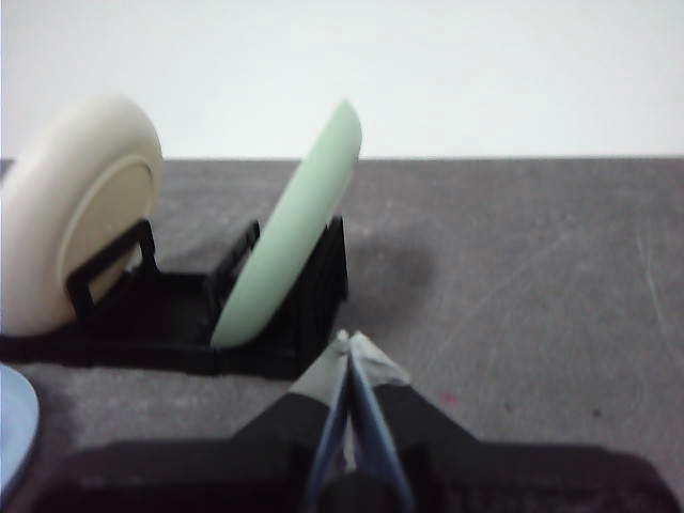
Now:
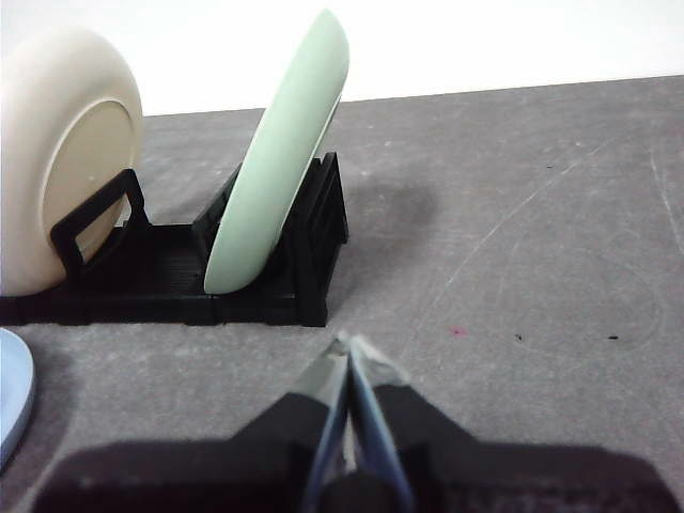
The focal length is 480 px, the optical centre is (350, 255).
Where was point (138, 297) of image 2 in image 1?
[143, 345]
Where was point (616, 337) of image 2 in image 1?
[599, 413]
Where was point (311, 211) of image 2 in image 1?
[317, 274]
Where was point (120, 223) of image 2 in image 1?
[129, 269]
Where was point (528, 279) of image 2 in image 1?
[518, 349]
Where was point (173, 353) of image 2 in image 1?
[173, 402]
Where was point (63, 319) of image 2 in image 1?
[67, 361]
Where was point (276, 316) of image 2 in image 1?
[275, 372]
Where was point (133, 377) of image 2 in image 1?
[132, 425]
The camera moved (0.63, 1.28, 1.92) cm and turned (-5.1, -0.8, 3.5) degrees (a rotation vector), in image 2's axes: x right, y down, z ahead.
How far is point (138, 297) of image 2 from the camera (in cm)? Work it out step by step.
Same point in image 1: (143, 345)
Lens distortion: small
Corrected for the turn = (143, 345) rotated by (5.1, 0.8, -3.5) degrees = (158, 313)
Disparity in x = 158 − 138 = 20 px
Pixels from centre = 158 − 350 = -192 px
Depth = (focal length × move right − pixels from centre × move ahead) ÷ disparity = (480 × 0.63 − (-192) × 1.92) ÷ 20 = (302.4 − (-368.64)) ÷ 20 = 671.04 ÷ 20 = 33.6 cm
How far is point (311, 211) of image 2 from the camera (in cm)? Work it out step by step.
Same point in image 1: (317, 274)
Lens distortion: small
Corrected for the turn = (317, 274) rotated by (5.1, 0.8, -3.5) degrees = (324, 233)
Disparity in y = 233 − 211 = 22 px
Pixels from centre = 233 − 255 = -22 px
Depth = (focal length × move down − pixels from centre × move ahead) ÷ disparity = (480 × 1.28 − (-22) × 1.92) ÷ 22 = (614.4 − (-42.24)) ÷ 22 = 656.64 ÷ 22 = 29.8 cm
